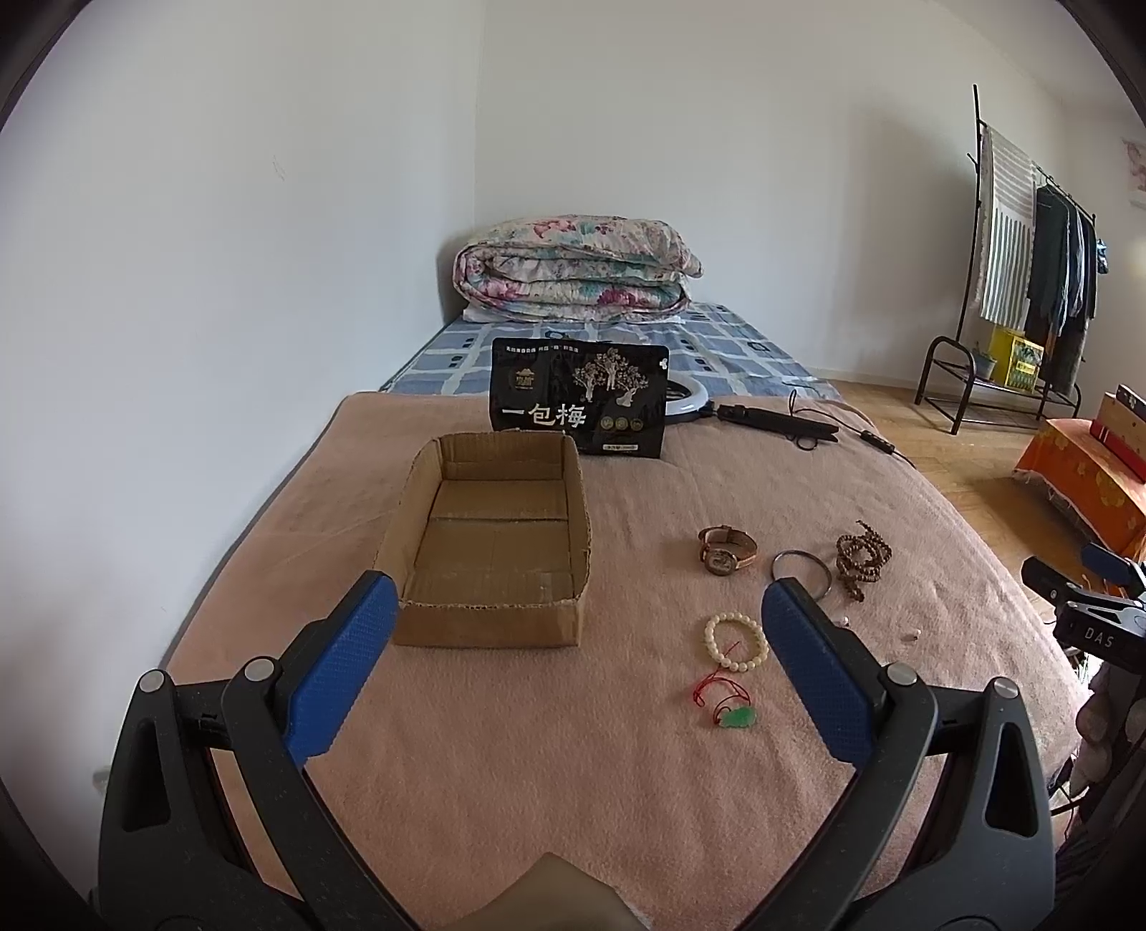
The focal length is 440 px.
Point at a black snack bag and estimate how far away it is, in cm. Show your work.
Location: (579, 398)
Edges: (489, 390), (667, 402)
Size in the image = √((667 − 489)² + (402 − 390)²) = 178 px
Actual size ≈ 23.8 cm
Distance from the camera = focal length × actual size ÷ size in the image = 440 × 23.8 ÷ 178 = 58.8 cm
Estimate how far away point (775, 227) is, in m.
1.576
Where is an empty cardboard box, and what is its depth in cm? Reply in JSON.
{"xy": [495, 531], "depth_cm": 45.5}
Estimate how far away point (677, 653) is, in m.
0.329
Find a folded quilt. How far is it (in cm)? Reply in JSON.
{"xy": [574, 269], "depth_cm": 124.2}
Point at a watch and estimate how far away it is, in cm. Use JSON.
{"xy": [725, 550], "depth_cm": 43.9}
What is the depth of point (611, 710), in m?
0.286
